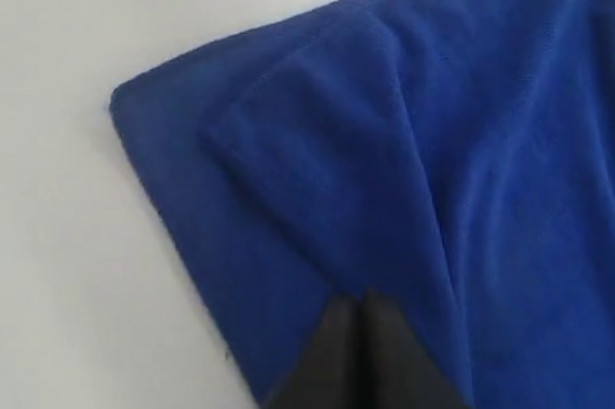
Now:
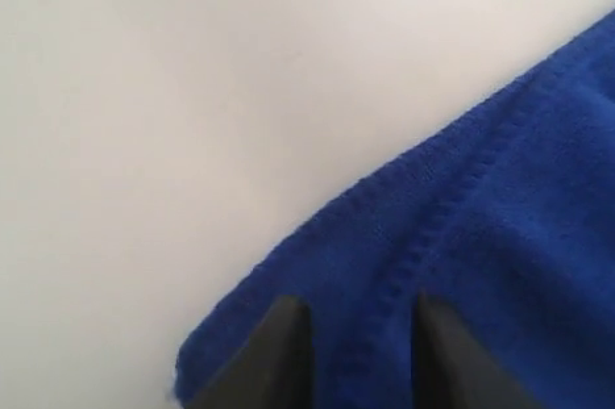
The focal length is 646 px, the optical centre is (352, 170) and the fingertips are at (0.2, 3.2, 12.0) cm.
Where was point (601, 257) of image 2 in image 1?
[353, 94]
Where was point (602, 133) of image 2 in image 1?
[372, 36]
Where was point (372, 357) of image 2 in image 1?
[221, 117]
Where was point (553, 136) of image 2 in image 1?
[345, 33]
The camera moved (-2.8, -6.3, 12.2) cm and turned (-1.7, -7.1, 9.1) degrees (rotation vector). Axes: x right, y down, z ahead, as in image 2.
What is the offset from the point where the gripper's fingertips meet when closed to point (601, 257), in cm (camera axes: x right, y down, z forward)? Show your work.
Match in image 1: (353, 94)
Lens distortion: small
Corrected for the turn = (353, 94) rotated by (1.7, 7.1, -9.1) degrees = (420, 68)
Parallax in y = 68 - 257 = -189 px
Pixels from centre = 68 - 170 = -102 px
Depth = (focal length × move down - pixels from centre × move ahead) / parallax = (646 × (-6.3) - (-102) × 12.2) / (-189) = (-4069.8 - (-1244.4)) / (-189) = -2825.4 / (-189) = 14.9 cm
Right of the camera = (x - centre x) × depth / focal length = (601 - 352) × 14.9 / 646 = 5.7 cm
Down from the camera = (y - centre y) × depth / focal length = (257 - 170) × 14.9 / 646 = 2.0 cm
Offset = (right, down, depth) - fingertips = (5.7, 2.0, 14.9) - (0.2, 3.2, 12.0) = (5.5, -1.2, 2.9) cm
If I closed now, would that point be between the fingertips? no
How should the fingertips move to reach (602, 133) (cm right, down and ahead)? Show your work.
Match in image 1: (372, 36)
Lens distortion: small
Corrected for the turn = (372, 36) rotated by (1.7, 7.1, -9.1) degrees = (429, 7)
Parallax in x = 429 - 602 = -173 px
Pixels from centre = 429 - 352 = 77 px
Depth = (focal length × move right - pixels from centre × move ahead) / parallax = (646 × (-2.8) - 77 × 12.2) / (-173) = (-1808.8 - 939.4) / (-173) = -2748.2 / (-173) = 15.9 cm
Right of the camera = (x - centre x) × depth / focal length = (602 - 352) × 15.9 / 646 = 6.2 cm
Down from the camera = (y - centre y) × depth / focal length = (133 - 170) × 15.9 / 646 = -0.9 cm
Offset = (right, down, depth) - fingertips = (6.2, -0.9, 15.9) - (0.2, 3.2, 12.0) = (6.0, -4.1, 3.9) cm
If I closed now, would that point be between the fingertips? no
